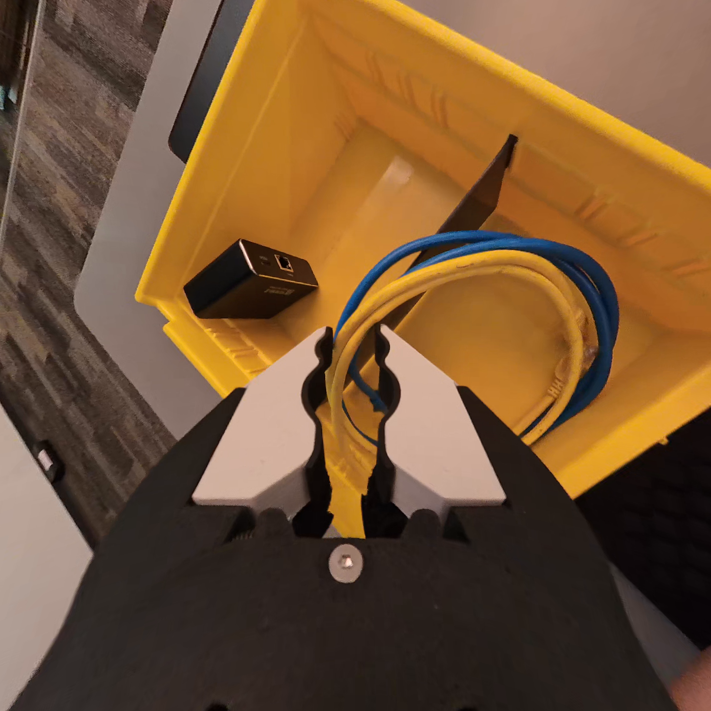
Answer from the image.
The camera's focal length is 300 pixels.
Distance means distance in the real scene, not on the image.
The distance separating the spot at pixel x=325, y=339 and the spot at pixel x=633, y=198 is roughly 137 millimetres.
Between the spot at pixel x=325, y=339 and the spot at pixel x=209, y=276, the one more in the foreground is the spot at pixel x=325, y=339.
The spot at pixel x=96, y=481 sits 1879 millimetres from the camera.
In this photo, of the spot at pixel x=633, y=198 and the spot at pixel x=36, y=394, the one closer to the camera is the spot at pixel x=633, y=198.
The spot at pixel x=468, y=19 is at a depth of 203 millimetres.
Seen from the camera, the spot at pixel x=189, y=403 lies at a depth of 355 millimetres.
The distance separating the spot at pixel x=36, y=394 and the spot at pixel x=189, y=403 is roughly 2654 millimetres.
